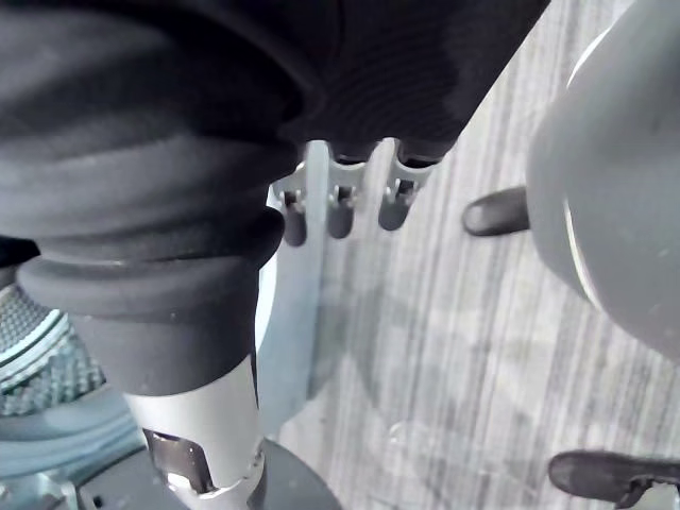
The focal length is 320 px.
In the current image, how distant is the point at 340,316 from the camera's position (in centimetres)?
67.1

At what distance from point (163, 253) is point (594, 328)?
628 millimetres

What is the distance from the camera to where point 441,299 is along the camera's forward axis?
58.3cm

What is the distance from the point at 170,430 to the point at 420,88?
9.3 centimetres

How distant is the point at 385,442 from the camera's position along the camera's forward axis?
64.3cm

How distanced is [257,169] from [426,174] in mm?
107

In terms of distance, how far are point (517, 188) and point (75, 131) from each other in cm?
59.7

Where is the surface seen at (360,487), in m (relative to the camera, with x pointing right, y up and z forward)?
(0.062, -0.455, 0.669)

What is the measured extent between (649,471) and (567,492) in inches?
4.73

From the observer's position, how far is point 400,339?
0.620 metres

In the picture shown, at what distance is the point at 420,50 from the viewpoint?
2.45 inches

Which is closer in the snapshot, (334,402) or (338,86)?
(338,86)

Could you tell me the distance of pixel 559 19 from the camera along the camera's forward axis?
1.597 feet

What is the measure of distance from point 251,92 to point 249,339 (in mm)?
49

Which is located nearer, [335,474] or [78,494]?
[78,494]

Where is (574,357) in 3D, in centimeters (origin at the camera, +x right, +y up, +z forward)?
(38.5, -14.0, 50.6)

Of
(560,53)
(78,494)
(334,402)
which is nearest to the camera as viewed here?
(78,494)

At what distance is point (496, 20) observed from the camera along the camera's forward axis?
60mm

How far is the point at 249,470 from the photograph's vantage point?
0.268 feet

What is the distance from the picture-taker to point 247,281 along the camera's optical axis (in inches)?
2.43

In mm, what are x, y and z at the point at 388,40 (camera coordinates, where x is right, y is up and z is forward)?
(10, 41, 57)

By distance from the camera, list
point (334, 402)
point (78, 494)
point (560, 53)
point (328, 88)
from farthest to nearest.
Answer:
1. point (334, 402)
2. point (560, 53)
3. point (78, 494)
4. point (328, 88)

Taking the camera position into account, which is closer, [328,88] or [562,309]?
[328,88]
